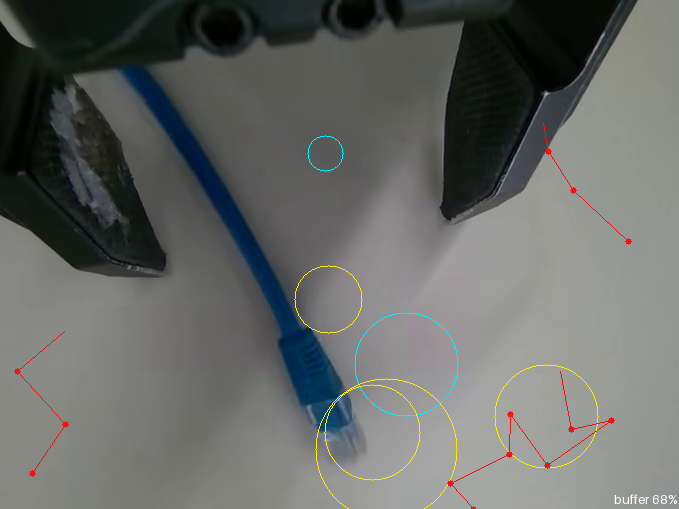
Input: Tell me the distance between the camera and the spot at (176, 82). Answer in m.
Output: 0.095m
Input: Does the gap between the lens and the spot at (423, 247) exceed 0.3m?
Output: No
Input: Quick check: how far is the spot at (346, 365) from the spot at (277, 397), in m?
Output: 0.020m
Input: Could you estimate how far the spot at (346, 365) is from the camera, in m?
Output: 0.109m
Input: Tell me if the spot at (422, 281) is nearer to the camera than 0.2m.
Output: Yes
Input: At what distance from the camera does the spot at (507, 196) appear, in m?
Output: 0.079m
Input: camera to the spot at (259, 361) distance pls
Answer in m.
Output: 0.107m
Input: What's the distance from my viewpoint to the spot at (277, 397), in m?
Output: 0.108m
